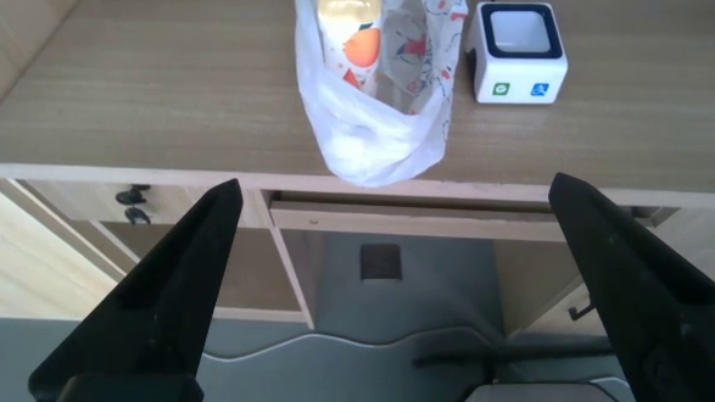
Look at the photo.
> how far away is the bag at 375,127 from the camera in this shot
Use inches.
The camera is 13.1in from the bag at 375,127.
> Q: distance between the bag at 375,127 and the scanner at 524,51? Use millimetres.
I get 225mm.
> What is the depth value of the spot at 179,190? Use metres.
About 0.474m from the camera.
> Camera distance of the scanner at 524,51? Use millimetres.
Approximately 445mm.
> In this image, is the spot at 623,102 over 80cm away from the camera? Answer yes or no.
No
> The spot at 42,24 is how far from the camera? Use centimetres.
Somewhere near 53.6cm.
